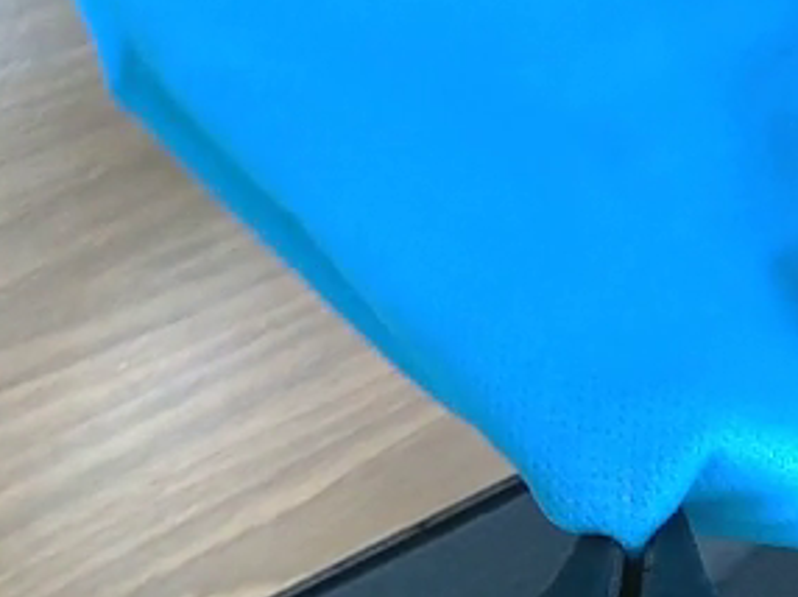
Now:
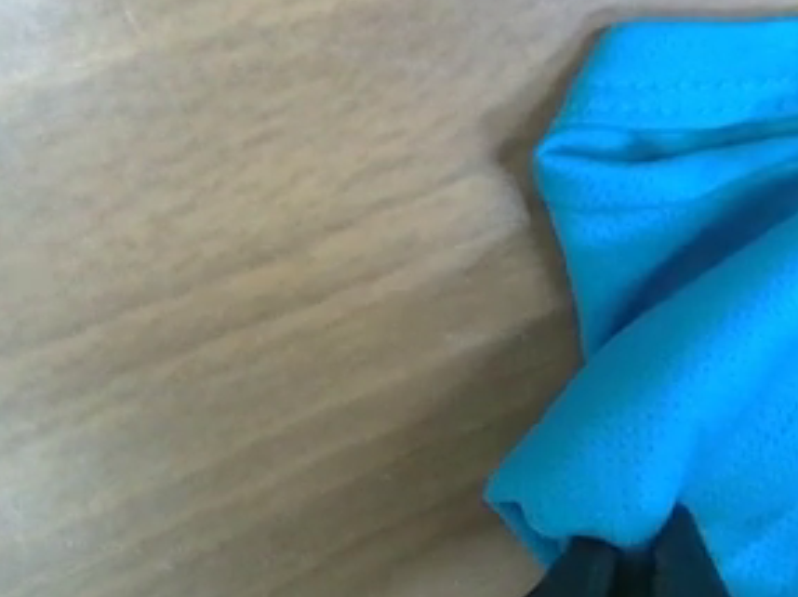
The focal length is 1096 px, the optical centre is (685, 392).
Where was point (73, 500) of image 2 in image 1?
out of view
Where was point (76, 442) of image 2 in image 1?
out of view
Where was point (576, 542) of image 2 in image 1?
on the gripper
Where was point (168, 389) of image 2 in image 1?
out of view
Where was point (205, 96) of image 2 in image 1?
out of view
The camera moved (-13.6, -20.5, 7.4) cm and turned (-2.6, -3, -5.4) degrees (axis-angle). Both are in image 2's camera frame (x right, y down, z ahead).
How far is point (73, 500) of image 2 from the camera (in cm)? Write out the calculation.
Match in image 1: out of view, so can't triangulate
Estimated depth ≈ 14.1 cm
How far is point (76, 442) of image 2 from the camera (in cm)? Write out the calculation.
Match in image 1: out of view, so can't triangulate
Estimated depth ≈ 13.8 cm
